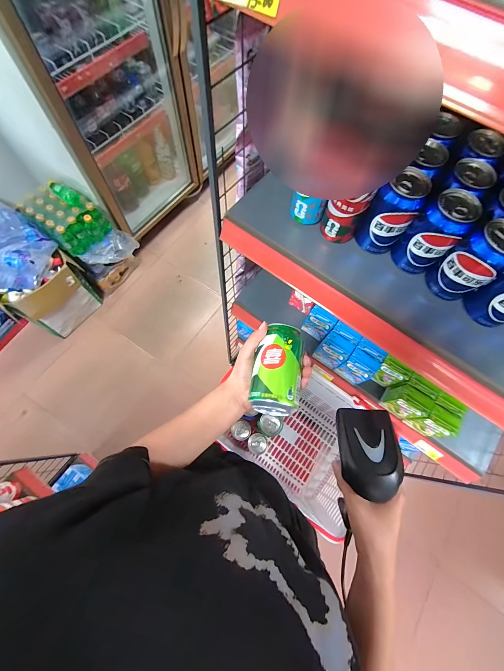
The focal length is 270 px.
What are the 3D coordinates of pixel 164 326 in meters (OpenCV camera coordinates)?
(-0.488, -0.049, 1.521)

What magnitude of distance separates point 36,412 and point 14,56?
1337 mm

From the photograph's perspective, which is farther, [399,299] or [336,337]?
[336,337]

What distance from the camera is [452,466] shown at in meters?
0.688

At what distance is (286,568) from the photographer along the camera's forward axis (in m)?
0.258

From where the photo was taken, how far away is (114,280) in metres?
1.563

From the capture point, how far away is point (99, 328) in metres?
1.464

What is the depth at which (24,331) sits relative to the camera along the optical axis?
1.439 metres

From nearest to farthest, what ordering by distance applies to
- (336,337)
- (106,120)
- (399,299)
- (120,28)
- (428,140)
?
(428,140) → (399,299) → (336,337) → (120,28) → (106,120)

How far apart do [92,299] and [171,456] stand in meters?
1.375

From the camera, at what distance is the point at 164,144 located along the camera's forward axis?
1.567 m

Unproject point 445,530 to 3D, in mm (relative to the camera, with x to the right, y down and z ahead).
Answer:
(890, 898, 1255)

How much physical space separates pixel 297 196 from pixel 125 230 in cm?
130.9

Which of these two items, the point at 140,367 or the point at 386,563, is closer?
the point at 386,563

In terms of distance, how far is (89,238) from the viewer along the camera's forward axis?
1328mm

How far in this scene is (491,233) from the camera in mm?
334

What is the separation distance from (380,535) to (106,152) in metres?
1.693

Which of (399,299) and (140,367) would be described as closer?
(399,299)

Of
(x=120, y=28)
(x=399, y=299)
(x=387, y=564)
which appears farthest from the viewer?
(x=120, y=28)

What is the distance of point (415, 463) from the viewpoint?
3.054 feet

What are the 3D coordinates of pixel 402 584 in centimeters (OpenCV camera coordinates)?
(68.1, 112.5, 123.4)

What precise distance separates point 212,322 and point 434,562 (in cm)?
155.4

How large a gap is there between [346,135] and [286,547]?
0.564 meters
